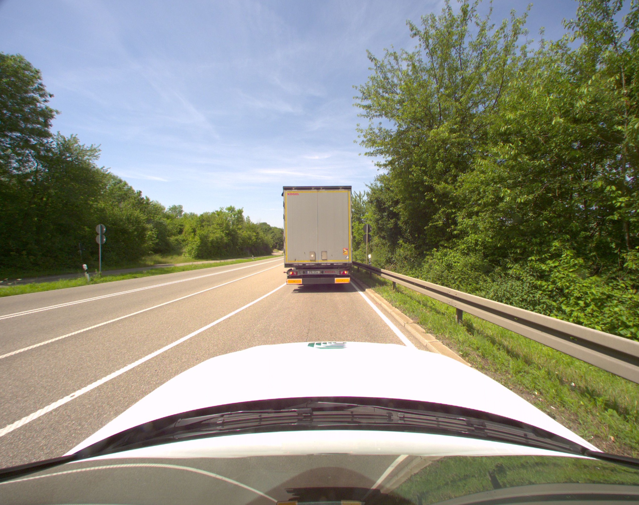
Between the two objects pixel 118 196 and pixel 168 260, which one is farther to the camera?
pixel 118 196

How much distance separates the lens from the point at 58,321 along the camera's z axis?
215 inches

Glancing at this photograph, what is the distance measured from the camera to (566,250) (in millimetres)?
5115

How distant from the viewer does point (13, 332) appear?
4.80 metres

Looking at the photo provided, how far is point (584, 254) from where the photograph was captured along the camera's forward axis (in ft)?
18.5

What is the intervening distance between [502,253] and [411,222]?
8.95 meters

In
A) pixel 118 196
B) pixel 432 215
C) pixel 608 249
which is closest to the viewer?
pixel 608 249

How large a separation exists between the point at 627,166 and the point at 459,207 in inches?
182

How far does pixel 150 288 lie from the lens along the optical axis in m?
10.8

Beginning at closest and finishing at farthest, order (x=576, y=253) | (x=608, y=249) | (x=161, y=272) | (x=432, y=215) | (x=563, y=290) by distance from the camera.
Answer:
(x=563, y=290)
(x=608, y=249)
(x=576, y=253)
(x=432, y=215)
(x=161, y=272)

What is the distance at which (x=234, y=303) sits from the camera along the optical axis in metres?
7.16

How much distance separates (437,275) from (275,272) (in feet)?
40.1

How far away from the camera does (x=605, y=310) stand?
3.76 meters

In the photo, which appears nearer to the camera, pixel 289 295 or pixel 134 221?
pixel 289 295

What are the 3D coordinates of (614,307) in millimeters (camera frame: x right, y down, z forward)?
(4831, 932, 3979)

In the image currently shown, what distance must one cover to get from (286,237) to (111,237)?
26446mm

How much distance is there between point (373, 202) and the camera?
16212 millimetres

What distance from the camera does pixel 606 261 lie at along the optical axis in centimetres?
505

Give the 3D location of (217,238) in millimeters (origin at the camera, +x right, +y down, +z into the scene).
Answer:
(-22025, -2600, 49366)

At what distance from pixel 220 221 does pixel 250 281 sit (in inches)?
1882

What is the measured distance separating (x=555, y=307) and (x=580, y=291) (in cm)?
65

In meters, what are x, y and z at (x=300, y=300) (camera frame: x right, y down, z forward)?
(-0.75, 1.56, 7.67)

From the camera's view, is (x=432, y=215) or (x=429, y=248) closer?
(x=432, y=215)
